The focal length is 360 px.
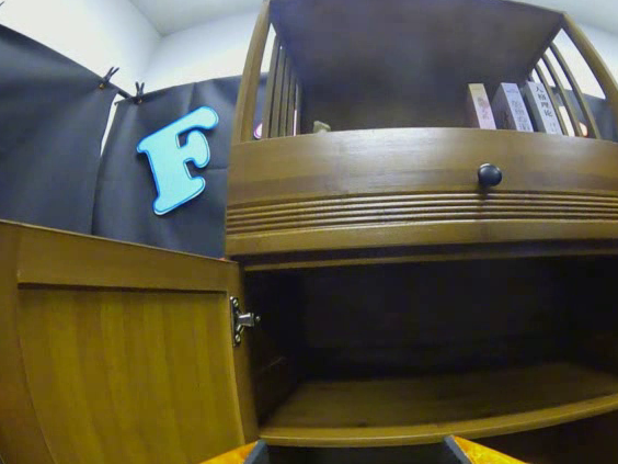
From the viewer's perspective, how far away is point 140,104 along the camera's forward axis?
918 millimetres

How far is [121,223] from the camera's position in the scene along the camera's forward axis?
2.672ft

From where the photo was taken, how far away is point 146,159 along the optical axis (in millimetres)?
869

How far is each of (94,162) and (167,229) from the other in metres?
0.283

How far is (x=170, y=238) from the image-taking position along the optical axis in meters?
0.807

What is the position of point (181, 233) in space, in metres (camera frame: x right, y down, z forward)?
(-0.307, -0.006, 0.808)

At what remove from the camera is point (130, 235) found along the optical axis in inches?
31.97

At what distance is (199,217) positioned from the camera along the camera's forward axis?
2.666 feet

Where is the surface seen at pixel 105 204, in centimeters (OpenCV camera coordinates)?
(-53.3, -10.4, 81.1)

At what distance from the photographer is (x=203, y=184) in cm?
82.9

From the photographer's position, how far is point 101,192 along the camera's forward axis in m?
0.807

